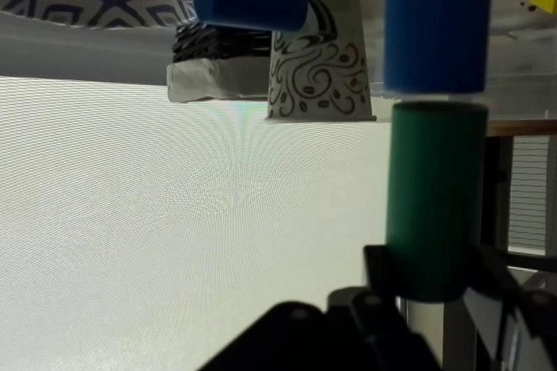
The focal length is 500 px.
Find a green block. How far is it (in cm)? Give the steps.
Position in the image: (436, 189)
Edge pixels: (428, 303), (440, 100)
Size in the image = √((440 − 428)² + (303 − 100)²) = 203 px
Physical size ≈ 6.0 cm
Depth = focal length × physical size ÷ size in the image = 500 × 6.0 ÷ 203 = 14.8 cm
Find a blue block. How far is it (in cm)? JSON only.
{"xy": [436, 36], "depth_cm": 13.3}
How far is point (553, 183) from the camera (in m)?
1.37
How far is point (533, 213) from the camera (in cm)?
139.5
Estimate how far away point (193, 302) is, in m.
0.79
